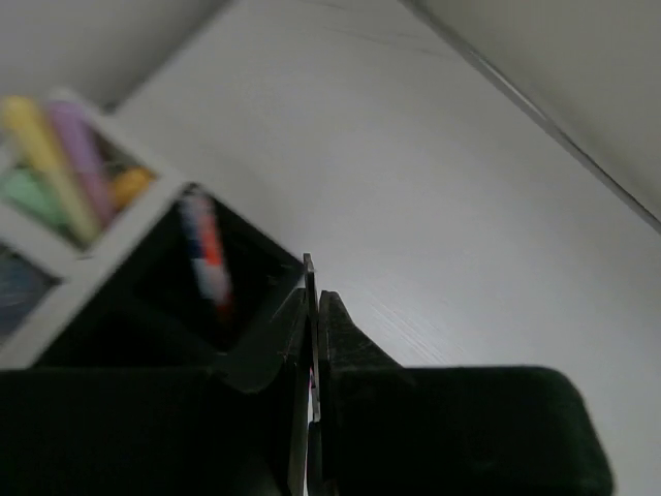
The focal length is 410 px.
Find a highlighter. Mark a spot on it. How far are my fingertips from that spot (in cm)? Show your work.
Where the fingertips would meet: pixel (317, 297), depth ~ 14.9 cm
Highlighter: pixel (24, 119), depth ~ 23.7 cm
Forward = object depth - fingertip depth = 23.7 - 14.9 = 8.8 cm
Right of the fingertips ~ -17.7 cm
Down from the fingertips ~ -9.6 cm
Total distance = sqrt(forward**2 + right**2 + down**2) = sqrt(8.8**2 + (-17.7)**2 + (-9.6)**2) = 22.0 cm
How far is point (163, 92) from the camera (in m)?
0.420
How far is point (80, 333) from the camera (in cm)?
25.8
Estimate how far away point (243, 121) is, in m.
0.435
